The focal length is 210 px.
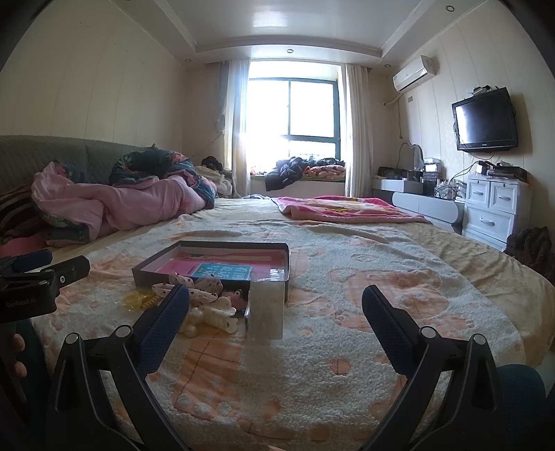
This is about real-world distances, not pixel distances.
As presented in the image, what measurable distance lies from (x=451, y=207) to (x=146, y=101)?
10.814ft

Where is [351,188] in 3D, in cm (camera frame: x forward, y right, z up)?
(283.0, 106.8, 56.1)

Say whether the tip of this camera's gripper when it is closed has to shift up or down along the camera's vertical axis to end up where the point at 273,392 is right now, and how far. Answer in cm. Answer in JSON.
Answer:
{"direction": "down", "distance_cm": 12.1}

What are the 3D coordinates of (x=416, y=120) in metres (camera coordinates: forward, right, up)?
(2.124, 1.892, 1.449)

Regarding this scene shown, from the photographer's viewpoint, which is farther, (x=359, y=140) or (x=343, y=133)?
(x=343, y=133)

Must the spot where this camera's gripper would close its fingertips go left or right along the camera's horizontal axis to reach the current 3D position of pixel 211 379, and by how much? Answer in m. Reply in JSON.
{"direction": "left", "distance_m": 0.067}

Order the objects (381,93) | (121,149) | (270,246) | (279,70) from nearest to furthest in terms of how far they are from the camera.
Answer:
1. (270,246)
2. (121,149)
3. (381,93)
4. (279,70)

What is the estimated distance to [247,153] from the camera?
2.791 m

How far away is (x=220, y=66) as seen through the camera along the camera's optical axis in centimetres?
259.1

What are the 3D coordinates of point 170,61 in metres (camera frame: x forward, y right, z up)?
(2.067, -1.503, 2.379)

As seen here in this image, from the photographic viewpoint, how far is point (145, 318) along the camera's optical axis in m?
0.070

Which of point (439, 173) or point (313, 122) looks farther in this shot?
point (313, 122)

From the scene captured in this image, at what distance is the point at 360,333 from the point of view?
236 mm

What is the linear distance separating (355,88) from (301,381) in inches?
135.85

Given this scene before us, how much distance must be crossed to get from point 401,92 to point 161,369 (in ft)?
11.888

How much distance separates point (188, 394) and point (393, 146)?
3551 millimetres

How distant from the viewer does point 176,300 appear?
90 millimetres

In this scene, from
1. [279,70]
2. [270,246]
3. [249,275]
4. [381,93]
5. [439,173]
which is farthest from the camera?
[279,70]

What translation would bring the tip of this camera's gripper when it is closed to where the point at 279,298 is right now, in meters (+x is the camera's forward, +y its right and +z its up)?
(0.107, 0.004, -0.045)

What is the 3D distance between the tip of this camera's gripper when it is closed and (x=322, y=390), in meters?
0.133

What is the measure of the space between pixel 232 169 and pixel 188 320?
8.868 feet

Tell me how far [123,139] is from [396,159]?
3607 millimetres

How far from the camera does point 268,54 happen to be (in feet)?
7.784

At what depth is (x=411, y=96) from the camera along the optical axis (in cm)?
208.2

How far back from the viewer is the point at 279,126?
335.5cm

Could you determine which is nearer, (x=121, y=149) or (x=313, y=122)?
(x=121, y=149)

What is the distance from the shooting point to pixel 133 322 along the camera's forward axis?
0.235 metres
